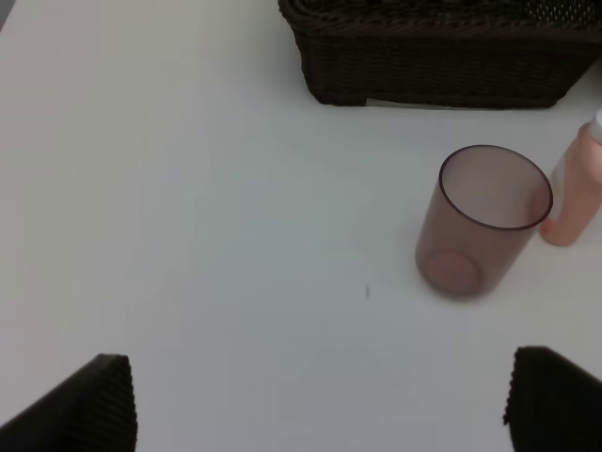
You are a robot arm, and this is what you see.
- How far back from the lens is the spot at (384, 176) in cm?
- 51.1 cm.
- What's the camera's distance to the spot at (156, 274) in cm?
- 43.8 cm.
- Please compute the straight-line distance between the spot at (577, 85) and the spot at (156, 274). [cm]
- 45.9 cm.
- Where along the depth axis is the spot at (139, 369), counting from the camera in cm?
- 39.1 cm.
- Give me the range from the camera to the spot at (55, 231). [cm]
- 45.9 cm.
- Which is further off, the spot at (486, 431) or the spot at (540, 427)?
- The spot at (486, 431).
